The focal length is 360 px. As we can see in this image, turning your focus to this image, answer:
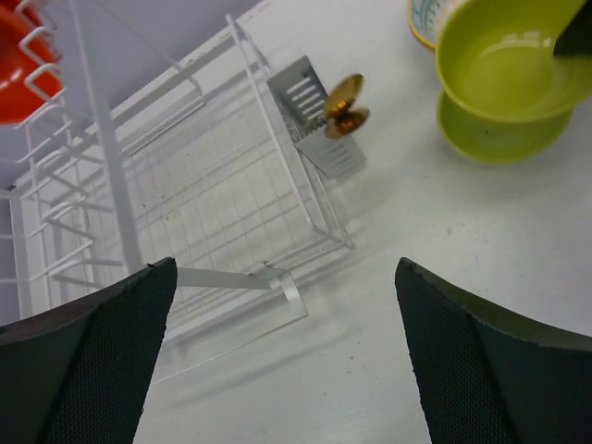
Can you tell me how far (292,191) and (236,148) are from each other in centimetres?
11.4

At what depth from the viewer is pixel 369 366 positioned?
381mm

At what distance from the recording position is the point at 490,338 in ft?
0.248

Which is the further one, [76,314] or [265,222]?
[265,222]

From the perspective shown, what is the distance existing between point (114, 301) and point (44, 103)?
0.988ft

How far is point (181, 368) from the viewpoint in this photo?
0.470 metres

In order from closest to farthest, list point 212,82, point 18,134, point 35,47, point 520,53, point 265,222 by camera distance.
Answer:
point 35,47, point 520,53, point 265,222, point 212,82, point 18,134

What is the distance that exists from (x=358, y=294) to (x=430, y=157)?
0.172m

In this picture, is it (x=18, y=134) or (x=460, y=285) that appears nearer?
(x=460, y=285)

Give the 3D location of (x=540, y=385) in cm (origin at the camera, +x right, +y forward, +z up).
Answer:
(4.1, 6.1, -2.7)

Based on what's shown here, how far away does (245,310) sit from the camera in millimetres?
450

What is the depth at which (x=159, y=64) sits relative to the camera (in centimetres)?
59.7

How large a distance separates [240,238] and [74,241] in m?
0.323

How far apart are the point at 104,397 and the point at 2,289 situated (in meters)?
0.719

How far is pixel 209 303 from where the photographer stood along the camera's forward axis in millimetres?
462

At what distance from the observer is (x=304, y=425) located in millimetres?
395

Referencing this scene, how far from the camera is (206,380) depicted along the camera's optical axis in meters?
0.452

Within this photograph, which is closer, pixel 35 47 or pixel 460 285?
pixel 35 47

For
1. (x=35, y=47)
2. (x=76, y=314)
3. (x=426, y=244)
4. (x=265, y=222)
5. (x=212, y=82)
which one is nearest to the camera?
(x=76, y=314)

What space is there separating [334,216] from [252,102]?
8.35 inches

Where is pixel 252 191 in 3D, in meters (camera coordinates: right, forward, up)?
(-0.065, 0.479, 0.045)

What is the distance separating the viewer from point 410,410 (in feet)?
1.174

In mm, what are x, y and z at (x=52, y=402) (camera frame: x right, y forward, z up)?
(-51, 73, -36)
